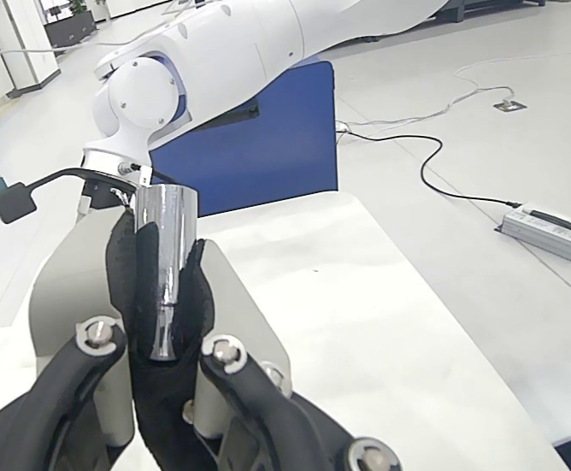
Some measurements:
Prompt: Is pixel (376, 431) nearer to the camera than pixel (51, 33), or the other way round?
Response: pixel (376, 431)

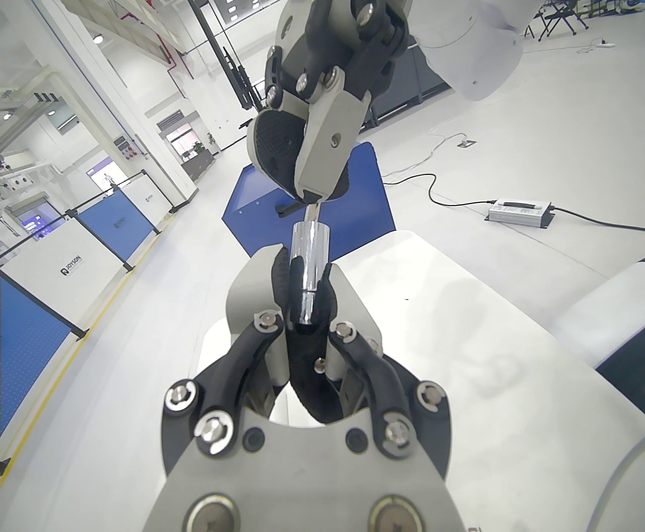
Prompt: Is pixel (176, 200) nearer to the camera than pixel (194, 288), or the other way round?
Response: pixel (194, 288)

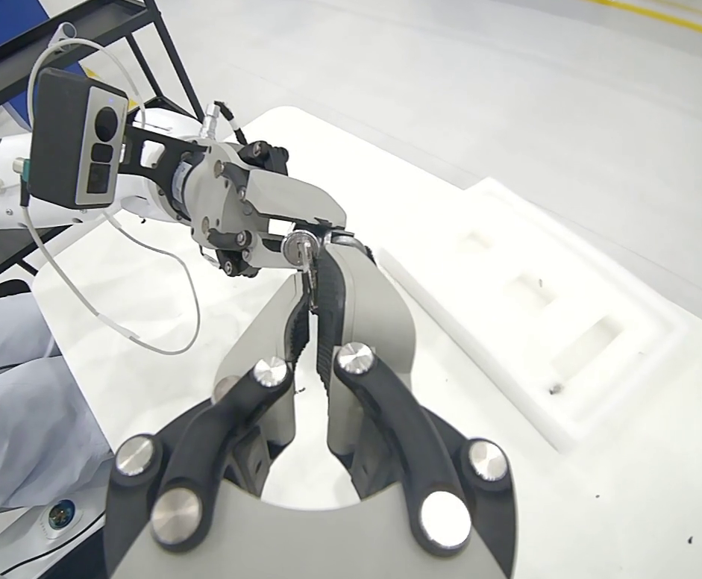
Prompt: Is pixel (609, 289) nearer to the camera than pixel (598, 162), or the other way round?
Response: pixel (609, 289)

